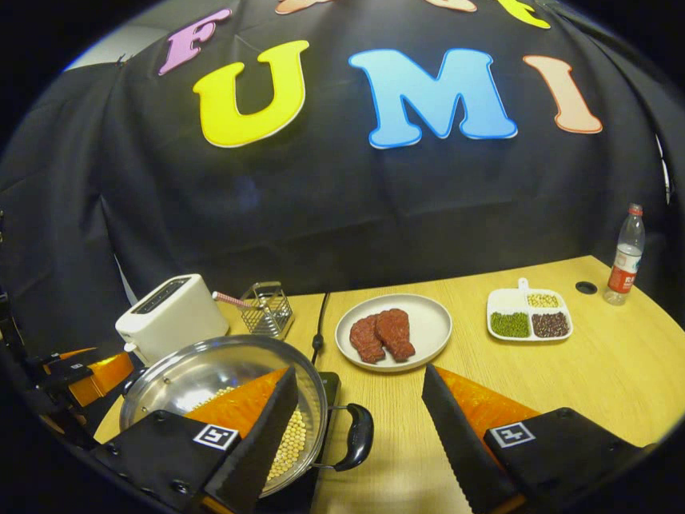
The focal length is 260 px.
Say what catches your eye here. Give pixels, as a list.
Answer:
- wooden table (615, 371)

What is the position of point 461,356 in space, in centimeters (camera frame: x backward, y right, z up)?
(-35.3, 19.0, -18.3)

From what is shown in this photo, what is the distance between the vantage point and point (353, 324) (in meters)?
0.468

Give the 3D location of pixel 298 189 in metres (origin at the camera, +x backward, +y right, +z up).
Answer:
(-0.590, -0.106, 0.182)

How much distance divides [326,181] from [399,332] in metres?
0.402

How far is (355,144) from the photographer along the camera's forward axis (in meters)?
0.524

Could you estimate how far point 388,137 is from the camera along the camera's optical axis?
0.505m

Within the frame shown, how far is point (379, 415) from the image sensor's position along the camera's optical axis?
0.947 feet

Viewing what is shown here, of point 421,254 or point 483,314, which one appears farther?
point 421,254

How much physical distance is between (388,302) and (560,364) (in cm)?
36.9

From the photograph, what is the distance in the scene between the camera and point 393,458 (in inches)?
8.37

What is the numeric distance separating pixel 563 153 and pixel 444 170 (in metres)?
0.348

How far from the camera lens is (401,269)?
2.086ft

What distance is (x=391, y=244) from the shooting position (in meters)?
0.613

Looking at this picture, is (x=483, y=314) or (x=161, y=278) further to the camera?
(x=161, y=278)

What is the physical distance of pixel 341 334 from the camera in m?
0.449

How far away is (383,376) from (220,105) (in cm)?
76.1
